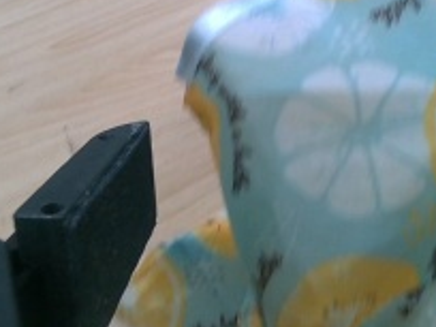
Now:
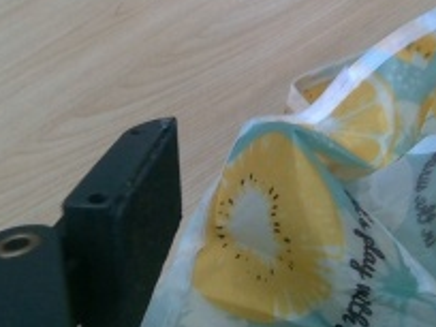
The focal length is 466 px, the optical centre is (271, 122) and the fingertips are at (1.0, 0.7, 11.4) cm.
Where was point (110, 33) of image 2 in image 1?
out of view
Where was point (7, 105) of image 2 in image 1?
[117, 39]
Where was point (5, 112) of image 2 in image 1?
[115, 43]
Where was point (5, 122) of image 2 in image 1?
[114, 50]
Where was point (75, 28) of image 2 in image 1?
out of view
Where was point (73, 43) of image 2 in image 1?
[175, 2]
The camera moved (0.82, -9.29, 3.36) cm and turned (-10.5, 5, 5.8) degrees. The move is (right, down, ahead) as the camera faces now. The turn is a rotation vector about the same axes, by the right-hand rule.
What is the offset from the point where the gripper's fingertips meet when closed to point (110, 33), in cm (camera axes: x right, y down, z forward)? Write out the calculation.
In image 1: out of view, so can't triangulate
Depth ≈ 28.5 cm
Right of the camera ≈ -10.0 cm
Down from the camera ≈ -5.5 cm
From the fingertips = (right, down, depth) - fingertips = (-10.0, -5.5, 28.5) - (1.0, 0.7, 11.4) = (-11.0, -6.2, 17.1) cm
Between the fingers? no
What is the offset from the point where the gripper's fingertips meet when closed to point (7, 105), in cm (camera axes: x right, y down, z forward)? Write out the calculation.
In image 1: (117, 39)
Lens distortion: small
With the camera's turn undone = (117, 39) rotated by (10.5, -5, -5.8) degrees = (48, -38)
Parallax in y = -38 - 105 = -143 px
Pixels from centre = -38 - 122 = -160 px
Depth = (focal length × move down - pixels from centre × move ahead) / parallax = (466 × (-9.29) - (-160) × 3.36) / (-143) = (-4329.14 - (-537.6)) / (-143) = -3791.54 / (-143) = 26.5 cm
Right of the camera ≈ -15.2 cm
Down from the camera ≈ -0.9 cm
From the fingertips = (right, down, depth) - fingertips = (-15.2, -0.9, 26.5) - (1.0, 0.7, 11.4) = (-16.2, -1.6, 15.1) cm
Between the fingers? no
